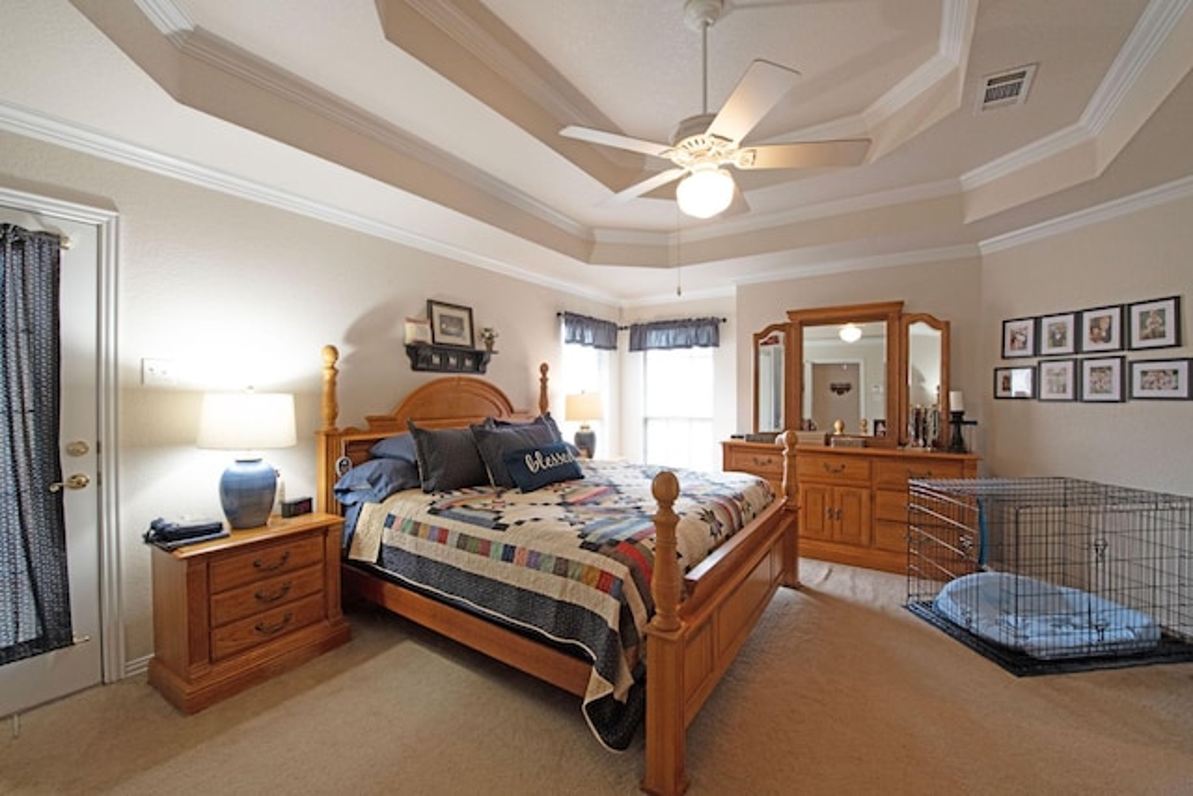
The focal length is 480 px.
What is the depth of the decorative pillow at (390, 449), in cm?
299.7
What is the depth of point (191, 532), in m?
2.186
